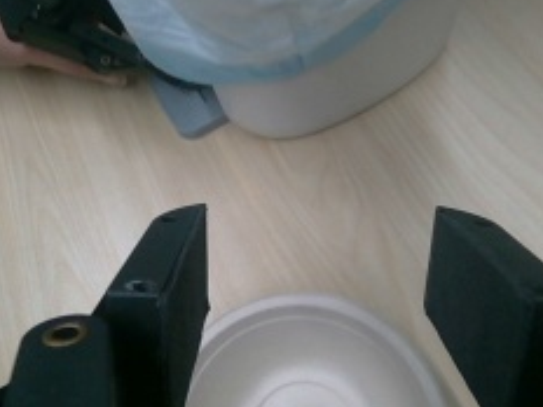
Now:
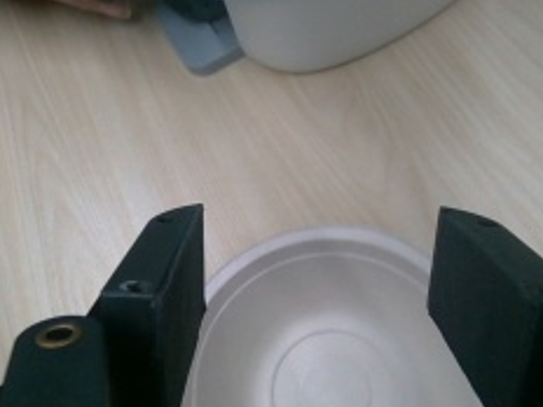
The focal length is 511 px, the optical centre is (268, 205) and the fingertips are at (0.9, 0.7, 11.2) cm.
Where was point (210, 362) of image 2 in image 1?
out of view
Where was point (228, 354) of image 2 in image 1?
[210, 404]
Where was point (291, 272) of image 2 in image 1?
[267, 331]
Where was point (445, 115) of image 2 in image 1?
[410, 180]
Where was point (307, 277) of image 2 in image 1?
[282, 334]
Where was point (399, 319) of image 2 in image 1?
[362, 373]
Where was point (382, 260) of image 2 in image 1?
[348, 323]
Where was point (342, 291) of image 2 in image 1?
[313, 347]
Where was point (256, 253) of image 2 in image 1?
[237, 315]
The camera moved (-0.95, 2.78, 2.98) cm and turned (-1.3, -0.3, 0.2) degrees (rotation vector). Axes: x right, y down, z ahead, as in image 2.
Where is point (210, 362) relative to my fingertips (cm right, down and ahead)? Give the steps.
Match in image 1: out of view, so can't triangulate
Depth by eye: about 21.9 cm
Right of the camera = (x - centre x) * depth / focal length = (210 - 268) * 21.9 / 511 = -2.5 cm
Down from the camera = (y - centre y) * depth / focal length = (362 - 205) * 21.9 / 511 = 6.7 cm
Offset = (right, down, depth) - fingertips = (-2.5, 6.7, 21.9) - (0.9, 0.7, 11.2) = (-3.4, 6.0, 10.7) cm
Would closing now pinch that exact spot? no
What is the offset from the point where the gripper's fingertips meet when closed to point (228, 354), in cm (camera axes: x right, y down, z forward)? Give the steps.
Match in image 1: (210, 404)
Lens distortion: small
With the camera's turn undone = (210, 404) rotated by (1.3, 0.3, -0.2) degrees = (214, 391)
Shift in y = 391 - 354 = 37 px
Pixels from centre = 391 - 205 = 186 px
Depth = (focal length * move down - pixels from centre * move ahead) / shift = (511 * 2.78 - 186 * 2.98) / 37 = (1420.58 - 554.28) / 37 = 866.3 / 37 = 23.4 cm
Right of the camera = (x - centre x) * depth / focal length = (228 - 268) * 23.4 / 511 = -1.8 cm
Down from the camera = (y - centre y) * depth / focal length = (354 - 205) * 23.4 / 511 = 6.8 cm
Offset = (right, down, depth) - fingertips = (-1.8, 6.8, 23.4) - (0.9, 0.7, 11.2) = (-2.7, 6.1, 12.2) cm
Would closing now pinch that exact spot? no
